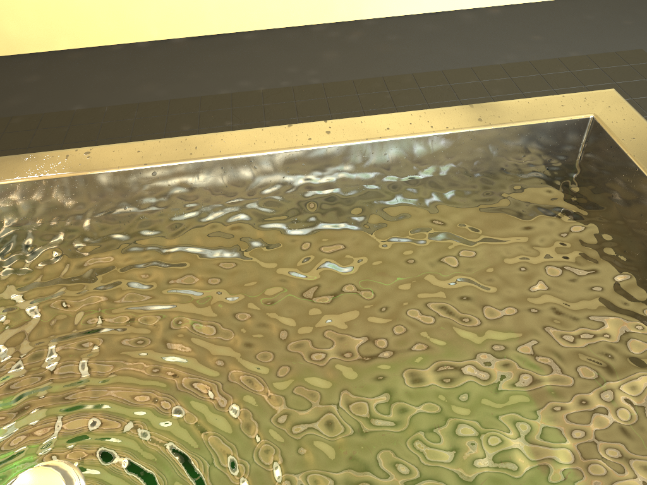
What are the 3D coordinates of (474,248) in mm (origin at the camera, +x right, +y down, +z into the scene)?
(284, 27, 1056)

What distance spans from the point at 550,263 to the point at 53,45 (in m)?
3.24

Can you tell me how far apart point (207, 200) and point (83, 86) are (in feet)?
7.10

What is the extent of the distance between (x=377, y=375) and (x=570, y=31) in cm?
296

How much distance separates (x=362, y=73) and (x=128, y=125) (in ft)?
3.95

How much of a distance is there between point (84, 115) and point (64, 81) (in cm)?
43

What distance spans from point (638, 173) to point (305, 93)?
6.44 ft

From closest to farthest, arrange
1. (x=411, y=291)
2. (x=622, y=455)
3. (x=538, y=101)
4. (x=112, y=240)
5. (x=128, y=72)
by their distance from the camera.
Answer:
1. (x=622, y=455)
2. (x=411, y=291)
3. (x=112, y=240)
4. (x=538, y=101)
5. (x=128, y=72)

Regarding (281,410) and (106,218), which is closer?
(281,410)

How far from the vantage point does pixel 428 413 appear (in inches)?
32.3

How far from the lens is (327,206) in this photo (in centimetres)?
117

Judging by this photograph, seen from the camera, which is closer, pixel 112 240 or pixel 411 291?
pixel 411 291

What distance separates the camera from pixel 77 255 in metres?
1.10

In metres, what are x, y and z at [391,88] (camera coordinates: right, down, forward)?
(0.34, -0.73, 2.79)

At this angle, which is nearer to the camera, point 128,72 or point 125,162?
point 125,162

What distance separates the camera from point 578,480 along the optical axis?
74cm

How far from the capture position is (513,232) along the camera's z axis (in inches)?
42.8

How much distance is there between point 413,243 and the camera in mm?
1077

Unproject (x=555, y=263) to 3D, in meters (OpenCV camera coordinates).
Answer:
(0.42, 0.05, 1.02)

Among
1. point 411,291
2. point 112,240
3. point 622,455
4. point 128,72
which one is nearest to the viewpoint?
point 622,455

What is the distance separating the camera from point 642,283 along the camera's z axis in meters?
0.98

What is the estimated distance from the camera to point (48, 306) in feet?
3.31

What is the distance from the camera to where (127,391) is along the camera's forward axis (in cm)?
87
